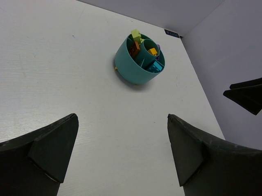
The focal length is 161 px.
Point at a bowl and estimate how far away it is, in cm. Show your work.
Pixel: (127, 61)
Opposite edges: (126, 80), (153, 41)
Span in the image = sqrt((153 - 126)**2 + (80 - 41)**2) = 47 px
True span ~ 14.4 cm
Depth = focal length * true span / span in the image = 161 * 14.4 / 47 = 49.3 cm
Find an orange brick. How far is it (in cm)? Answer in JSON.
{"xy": [134, 48], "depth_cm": 47.1}
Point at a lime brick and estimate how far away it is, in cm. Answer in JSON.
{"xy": [136, 36], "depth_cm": 46.5}
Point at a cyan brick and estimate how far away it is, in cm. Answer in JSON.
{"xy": [155, 67], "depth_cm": 49.7}
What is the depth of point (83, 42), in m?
0.507
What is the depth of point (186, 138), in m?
0.099
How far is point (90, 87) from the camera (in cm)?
45.2
